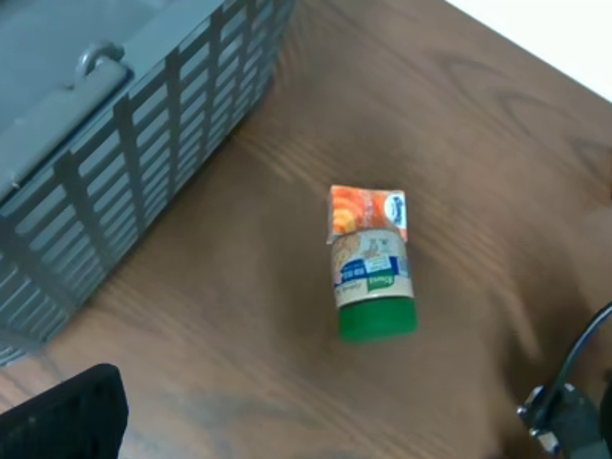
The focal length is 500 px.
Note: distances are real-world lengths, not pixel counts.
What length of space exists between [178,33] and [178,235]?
273 mm

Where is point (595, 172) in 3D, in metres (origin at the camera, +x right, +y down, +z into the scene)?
(0.354, -0.069, 0.571)

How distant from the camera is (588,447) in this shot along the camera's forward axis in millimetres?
329

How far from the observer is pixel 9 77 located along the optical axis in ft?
1.512

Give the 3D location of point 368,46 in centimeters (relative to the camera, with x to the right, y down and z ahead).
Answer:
(7.5, -21.6, 58.0)

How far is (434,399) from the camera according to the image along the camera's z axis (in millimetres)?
441

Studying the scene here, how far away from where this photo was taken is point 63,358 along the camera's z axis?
0.408m

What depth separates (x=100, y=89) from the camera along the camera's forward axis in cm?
18.2

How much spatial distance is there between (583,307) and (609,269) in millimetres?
64

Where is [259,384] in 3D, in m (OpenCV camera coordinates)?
(-0.037, 0.128, 0.423)

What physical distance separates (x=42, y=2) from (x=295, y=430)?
0.455m

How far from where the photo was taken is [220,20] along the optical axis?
0.883ft

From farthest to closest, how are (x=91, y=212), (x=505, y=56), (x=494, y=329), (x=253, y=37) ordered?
(x=505, y=56) > (x=494, y=329) > (x=253, y=37) > (x=91, y=212)

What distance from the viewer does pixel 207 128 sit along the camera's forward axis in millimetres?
377

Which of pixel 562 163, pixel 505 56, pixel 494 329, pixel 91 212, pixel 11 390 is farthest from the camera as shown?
pixel 505 56

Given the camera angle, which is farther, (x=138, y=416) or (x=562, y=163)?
(x=562, y=163)

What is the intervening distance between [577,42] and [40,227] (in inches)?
24.51

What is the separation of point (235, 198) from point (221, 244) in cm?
4.8

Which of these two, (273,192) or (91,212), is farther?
(273,192)

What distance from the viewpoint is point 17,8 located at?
483 mm

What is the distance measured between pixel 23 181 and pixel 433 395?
37.9 cm

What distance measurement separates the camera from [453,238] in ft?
1.654
